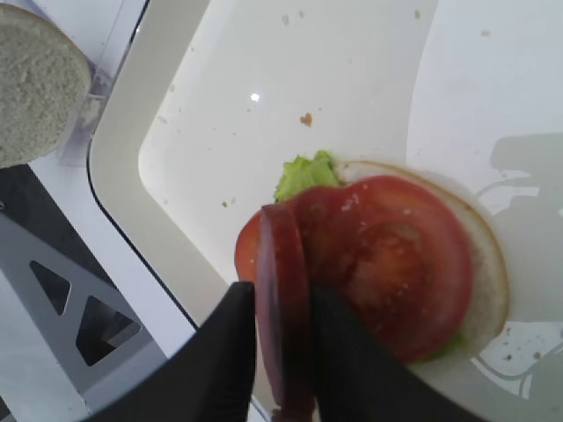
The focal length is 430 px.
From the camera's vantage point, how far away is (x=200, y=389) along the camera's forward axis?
0.07 meters

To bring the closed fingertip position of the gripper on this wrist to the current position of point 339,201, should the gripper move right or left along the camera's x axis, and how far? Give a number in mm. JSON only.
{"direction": "right", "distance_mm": 19}

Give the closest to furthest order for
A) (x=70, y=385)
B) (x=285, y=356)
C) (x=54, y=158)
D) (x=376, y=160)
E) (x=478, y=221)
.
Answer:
(x=285, y=356), (x=478, y=221), (x=376, y=160), (x=54, y=158), (x=70, y=385)

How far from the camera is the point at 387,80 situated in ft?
0.52

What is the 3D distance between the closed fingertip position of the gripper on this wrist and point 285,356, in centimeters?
2.1

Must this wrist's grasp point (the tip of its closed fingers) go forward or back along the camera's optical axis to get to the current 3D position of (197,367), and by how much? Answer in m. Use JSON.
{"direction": "back", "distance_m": 0.042}

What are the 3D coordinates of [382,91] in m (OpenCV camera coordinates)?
(0.037, -0.040, 0.161)

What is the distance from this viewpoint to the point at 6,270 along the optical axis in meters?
0.34

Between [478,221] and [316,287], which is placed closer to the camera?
[316,287]

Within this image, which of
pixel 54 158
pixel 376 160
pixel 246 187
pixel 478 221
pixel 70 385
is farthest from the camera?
pixel 70 385

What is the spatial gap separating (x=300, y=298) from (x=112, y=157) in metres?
0.16

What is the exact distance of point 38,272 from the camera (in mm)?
362

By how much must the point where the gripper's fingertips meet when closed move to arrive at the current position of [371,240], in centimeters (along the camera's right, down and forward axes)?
(2.9, -1.9, 2.3)

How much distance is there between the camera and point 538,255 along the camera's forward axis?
0.455ft

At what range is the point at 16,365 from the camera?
0.40m

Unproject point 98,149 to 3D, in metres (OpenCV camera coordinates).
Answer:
(-0.095, -0.025, 0.221)

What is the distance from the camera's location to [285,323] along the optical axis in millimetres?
100

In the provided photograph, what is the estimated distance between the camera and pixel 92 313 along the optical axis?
1.360ft

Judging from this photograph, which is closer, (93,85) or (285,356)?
(285,356)

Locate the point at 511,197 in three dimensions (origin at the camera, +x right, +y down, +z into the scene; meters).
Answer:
(0.074, 0.000, 0.141)

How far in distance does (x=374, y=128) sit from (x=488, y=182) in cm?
4.4

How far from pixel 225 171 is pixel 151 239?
2.02 inches

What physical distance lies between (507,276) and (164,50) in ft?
0.57

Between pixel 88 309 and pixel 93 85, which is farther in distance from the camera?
pixel 88 309

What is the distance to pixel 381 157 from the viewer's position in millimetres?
163

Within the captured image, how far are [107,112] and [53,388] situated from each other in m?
0.32
